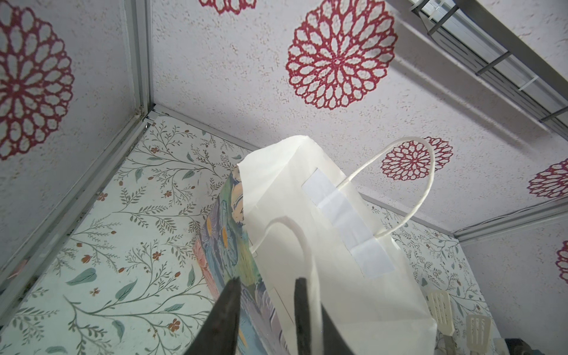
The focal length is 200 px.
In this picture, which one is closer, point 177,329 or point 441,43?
point 441,43

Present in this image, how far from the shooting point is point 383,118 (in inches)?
19.31

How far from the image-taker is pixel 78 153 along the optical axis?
1.235 ft

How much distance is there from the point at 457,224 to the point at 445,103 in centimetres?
57.7

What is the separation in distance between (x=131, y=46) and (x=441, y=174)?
2.834 feet

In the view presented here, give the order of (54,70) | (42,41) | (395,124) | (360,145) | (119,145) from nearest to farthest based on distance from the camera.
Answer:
(42,41) < (54,70) < (119,145) < (395,124) < (360,145)

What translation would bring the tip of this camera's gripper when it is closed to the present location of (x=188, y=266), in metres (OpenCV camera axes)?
(-0.141, 0.102, 0.264)

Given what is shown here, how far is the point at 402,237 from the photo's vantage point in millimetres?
635

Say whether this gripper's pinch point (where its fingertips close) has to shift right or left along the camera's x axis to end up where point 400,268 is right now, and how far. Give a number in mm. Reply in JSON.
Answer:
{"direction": "right", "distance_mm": 152}

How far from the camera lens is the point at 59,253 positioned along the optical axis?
300mm

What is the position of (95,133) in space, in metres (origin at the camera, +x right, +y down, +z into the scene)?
(-0.351, -0.081, 0.406)

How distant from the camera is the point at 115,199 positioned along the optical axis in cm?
36.6

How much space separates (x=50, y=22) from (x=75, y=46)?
4.6cm

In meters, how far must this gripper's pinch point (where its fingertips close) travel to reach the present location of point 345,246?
0.182

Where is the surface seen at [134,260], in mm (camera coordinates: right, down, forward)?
(-221, 133, 331)

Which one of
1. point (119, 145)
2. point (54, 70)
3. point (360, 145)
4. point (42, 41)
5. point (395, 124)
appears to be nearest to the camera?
point (42, 41)

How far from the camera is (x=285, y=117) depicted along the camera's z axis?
20.45 inches

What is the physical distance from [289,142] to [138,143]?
1.209 feet

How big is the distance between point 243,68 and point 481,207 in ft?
2.913

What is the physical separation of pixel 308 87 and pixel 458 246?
2.678 feet

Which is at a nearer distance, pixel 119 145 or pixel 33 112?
pixel 33 112

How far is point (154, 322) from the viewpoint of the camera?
0.303 m

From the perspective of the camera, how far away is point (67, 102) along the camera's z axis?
313 millimetres

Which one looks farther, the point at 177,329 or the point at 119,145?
the point at 119,145

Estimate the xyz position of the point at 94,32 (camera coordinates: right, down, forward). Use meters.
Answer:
(-0.279, -0.218, 0.320)

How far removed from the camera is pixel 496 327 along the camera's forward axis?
0.600 metres

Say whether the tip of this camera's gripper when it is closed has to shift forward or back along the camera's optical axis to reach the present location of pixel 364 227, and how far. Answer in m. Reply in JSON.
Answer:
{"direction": "forward", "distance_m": 0.137}
